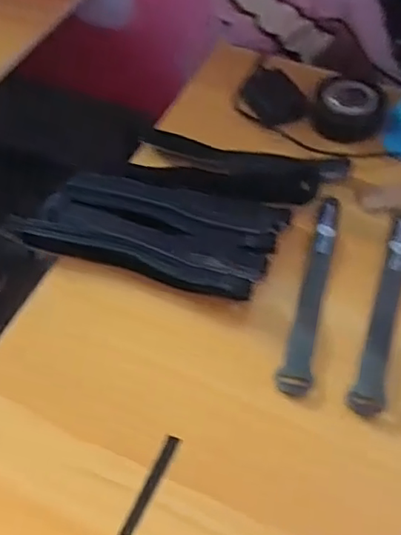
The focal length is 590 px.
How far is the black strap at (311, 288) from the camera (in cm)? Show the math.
Endpoints: (337, 200), (289, 396)
Physical size ≈ 16.3 cm
Apparent size = √((337 - 289)² + (396 - 200)²) = 202 px
Depth = focal length × physical size / apparent size = 590 × 16.3 / 202 = 47.6 cm
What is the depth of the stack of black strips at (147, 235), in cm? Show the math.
Endpoints: (11, 220), (267, 268)
Physical size ≈ 22.0 cm
Apparent size = √((267 - 11)² + (268 - 220)²) = 260 px
Depth = focal length × physical size / apparent size = 590 × 22.0 / 260 = 49.9 cm
